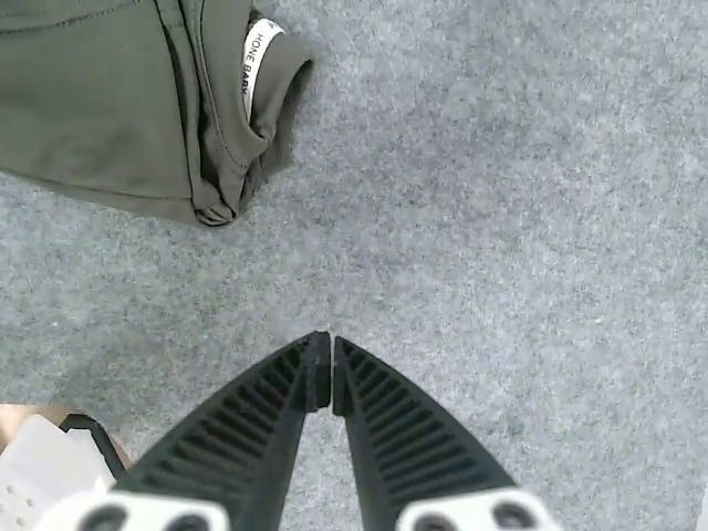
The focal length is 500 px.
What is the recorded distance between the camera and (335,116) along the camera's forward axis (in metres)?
0.266

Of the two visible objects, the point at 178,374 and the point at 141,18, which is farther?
the point at 178,374

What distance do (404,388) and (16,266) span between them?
21.5cm

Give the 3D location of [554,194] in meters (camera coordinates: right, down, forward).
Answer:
(0.119, -0.045, 0.314)

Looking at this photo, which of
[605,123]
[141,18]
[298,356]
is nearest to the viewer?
[298,356]

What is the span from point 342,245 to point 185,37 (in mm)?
129

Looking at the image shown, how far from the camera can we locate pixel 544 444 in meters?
0.349

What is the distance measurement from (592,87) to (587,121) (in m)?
0.020

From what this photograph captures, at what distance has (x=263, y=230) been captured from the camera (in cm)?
26.6

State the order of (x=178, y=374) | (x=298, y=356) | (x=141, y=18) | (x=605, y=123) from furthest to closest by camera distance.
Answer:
(x=605, y=123), (x=178, y=374), (x=141, y=18), (x=298, y=356)

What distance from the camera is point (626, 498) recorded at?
382 mm

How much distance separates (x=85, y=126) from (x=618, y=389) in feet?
1.219

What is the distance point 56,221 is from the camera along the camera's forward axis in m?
0.237

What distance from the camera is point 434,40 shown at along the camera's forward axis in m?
0.274

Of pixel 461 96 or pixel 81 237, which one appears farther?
pixel 461 96

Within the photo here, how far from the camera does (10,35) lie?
0.218 m

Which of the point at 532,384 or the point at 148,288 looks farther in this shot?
the point at 532,384

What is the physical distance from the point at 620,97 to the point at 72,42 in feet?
1.005

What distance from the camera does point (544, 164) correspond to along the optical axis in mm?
308

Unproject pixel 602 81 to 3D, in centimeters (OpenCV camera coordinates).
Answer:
(14.7, -11.4, 30.9)

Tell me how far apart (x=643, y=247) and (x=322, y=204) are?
0.226 m

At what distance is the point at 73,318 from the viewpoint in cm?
24.7

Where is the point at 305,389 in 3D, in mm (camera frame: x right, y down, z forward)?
(-14, 30, 121)
